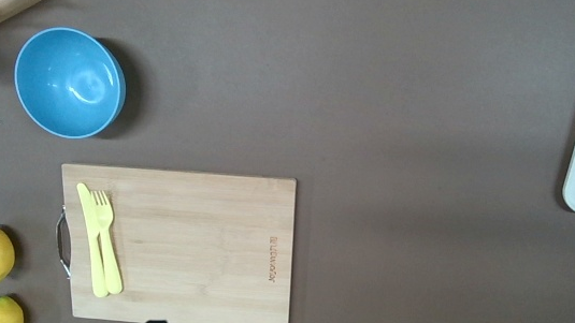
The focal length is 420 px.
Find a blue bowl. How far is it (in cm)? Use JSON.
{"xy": [70, 84], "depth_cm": 55.4}
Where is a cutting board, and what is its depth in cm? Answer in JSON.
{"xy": [203, 239], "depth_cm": 59.9}
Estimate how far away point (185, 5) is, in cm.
54.1
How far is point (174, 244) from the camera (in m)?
0.602
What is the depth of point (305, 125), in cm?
56.9
